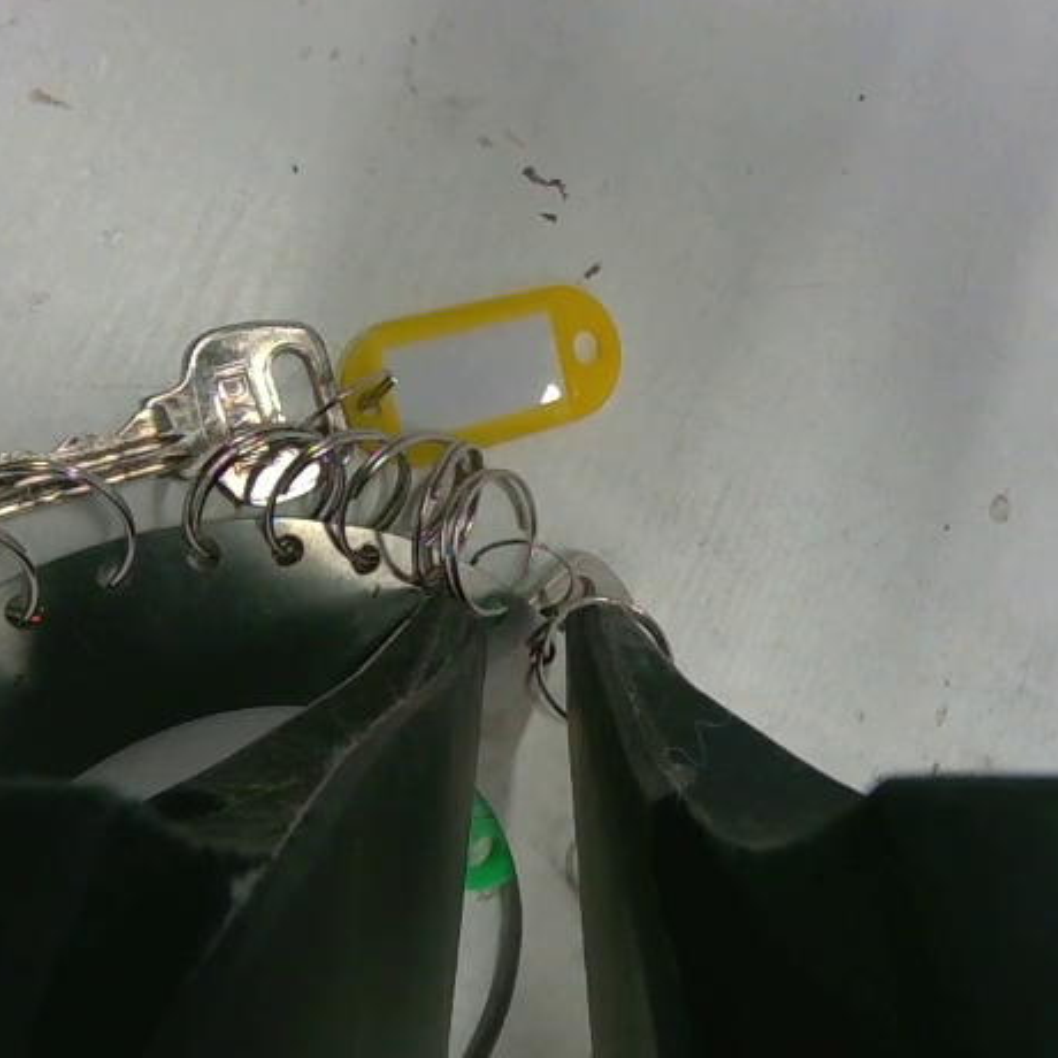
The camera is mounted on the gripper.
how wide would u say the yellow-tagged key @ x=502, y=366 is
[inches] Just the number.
0.9
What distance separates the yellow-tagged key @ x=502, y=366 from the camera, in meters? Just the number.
0.160
